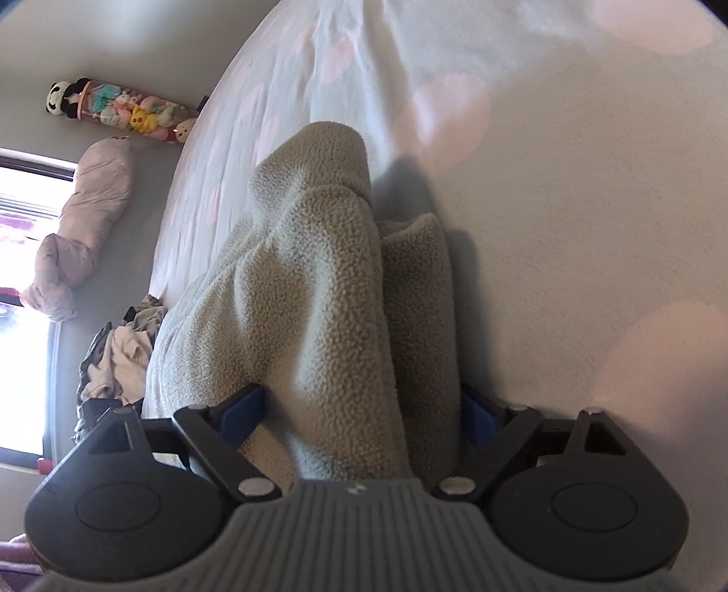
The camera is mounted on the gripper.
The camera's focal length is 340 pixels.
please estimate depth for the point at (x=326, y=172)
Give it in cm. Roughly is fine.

~12 centimeters

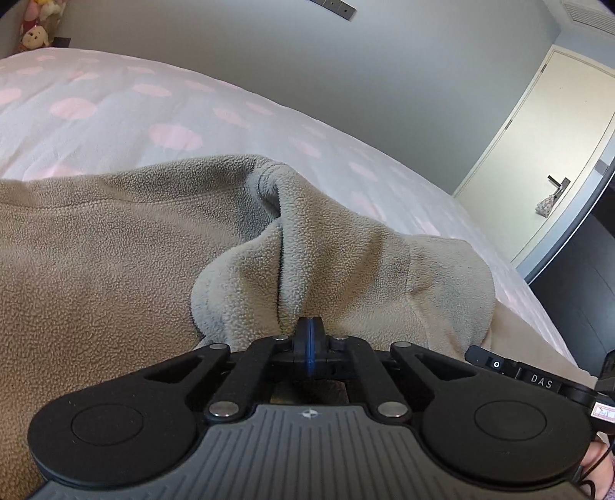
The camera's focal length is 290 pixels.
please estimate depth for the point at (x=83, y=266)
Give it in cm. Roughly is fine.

~10 centimeters

